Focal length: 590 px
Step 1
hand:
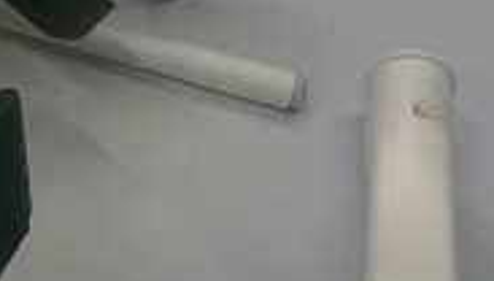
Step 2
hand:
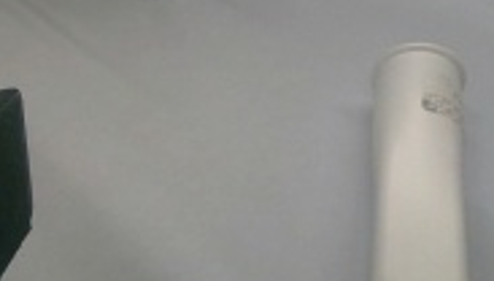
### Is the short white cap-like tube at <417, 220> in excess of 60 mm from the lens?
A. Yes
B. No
A

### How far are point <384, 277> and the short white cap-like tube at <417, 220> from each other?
16 mm.

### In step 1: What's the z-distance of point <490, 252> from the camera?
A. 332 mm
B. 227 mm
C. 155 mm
C

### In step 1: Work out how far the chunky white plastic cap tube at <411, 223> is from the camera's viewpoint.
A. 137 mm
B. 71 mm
A

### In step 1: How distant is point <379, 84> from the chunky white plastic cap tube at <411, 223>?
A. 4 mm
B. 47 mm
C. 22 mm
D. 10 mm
B

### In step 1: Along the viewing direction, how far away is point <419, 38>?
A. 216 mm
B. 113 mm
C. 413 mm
A

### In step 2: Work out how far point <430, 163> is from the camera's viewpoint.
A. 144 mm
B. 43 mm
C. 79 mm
A

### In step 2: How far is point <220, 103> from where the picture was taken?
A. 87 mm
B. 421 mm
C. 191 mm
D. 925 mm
C

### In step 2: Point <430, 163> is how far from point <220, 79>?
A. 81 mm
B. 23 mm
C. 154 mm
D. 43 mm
A

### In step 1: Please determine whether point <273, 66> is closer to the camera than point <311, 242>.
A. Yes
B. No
B

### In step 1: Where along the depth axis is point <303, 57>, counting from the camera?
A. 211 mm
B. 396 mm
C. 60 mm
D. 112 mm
A

